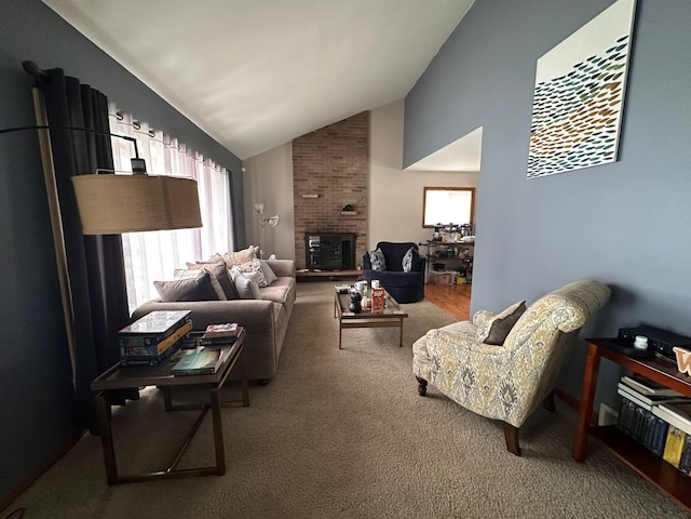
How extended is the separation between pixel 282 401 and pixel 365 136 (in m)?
5.55

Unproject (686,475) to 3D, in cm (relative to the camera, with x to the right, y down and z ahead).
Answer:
(146, 92, 130)

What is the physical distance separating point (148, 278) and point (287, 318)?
1.38 metres

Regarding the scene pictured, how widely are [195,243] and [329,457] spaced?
2.93 metres

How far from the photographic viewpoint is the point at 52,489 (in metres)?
1.44

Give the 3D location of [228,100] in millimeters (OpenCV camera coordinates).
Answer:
(-1236, -1681, 3197)

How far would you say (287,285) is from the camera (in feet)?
12.6

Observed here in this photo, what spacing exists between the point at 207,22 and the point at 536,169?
2557 mm

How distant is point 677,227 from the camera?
146 cm

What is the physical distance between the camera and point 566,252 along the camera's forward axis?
6.97ft

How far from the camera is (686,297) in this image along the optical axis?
1443 millimetres

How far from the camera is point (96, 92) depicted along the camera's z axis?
5.83 ft

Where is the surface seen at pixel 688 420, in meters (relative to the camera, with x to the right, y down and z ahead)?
(1.42, 0.67, 1.26)

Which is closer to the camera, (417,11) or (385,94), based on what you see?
(417,11)

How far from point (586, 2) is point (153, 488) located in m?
3.66

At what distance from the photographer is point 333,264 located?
6297 millimetres

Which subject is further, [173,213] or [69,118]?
[69,118]

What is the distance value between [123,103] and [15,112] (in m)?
0.90

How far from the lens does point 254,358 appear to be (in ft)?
7.38

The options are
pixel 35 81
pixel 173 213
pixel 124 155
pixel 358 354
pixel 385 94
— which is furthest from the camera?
pixel 385 94

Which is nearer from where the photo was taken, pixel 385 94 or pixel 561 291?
pixel 561 291

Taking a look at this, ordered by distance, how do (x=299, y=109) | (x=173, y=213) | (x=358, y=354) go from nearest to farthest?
(x=173, y=213) → (x=358, y=354) → (x=299, y=109)

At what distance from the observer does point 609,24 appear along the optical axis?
68.1 inches
